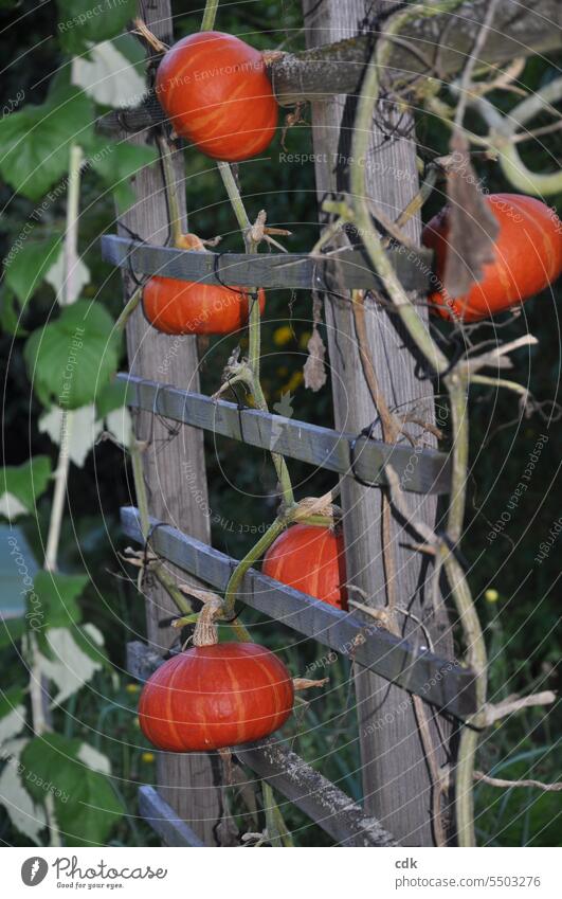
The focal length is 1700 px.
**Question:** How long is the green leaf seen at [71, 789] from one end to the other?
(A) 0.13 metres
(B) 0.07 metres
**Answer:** A

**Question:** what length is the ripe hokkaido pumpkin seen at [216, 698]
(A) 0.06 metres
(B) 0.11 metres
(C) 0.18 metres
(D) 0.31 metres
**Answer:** C

